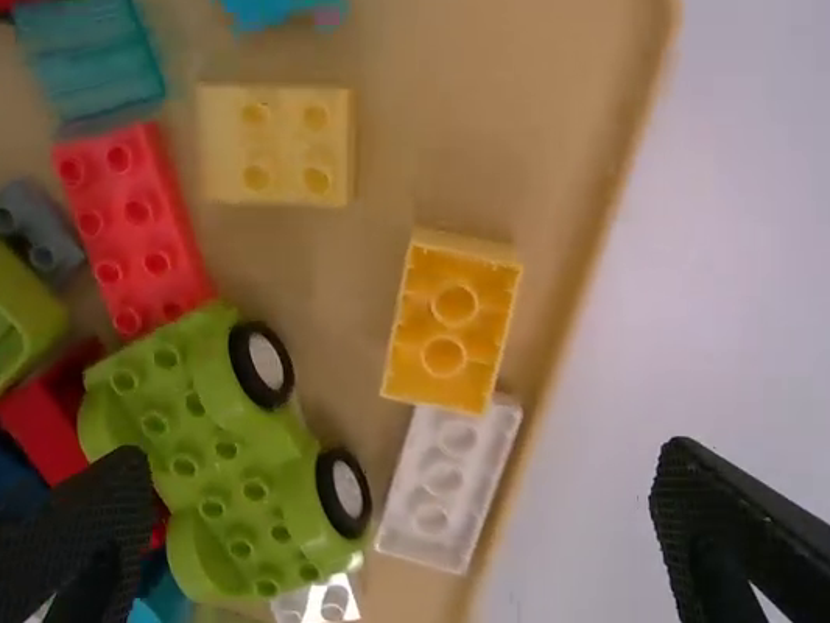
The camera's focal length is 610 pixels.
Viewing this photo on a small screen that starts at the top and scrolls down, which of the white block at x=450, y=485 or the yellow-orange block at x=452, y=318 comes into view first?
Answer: the yellow-orange block
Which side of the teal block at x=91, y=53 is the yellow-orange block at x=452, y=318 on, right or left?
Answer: right
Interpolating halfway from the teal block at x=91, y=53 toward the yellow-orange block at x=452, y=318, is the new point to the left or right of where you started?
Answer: right
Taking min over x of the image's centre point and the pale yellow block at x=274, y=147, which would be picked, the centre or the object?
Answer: the object
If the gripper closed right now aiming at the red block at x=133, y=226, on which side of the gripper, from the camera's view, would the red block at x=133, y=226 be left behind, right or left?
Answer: left
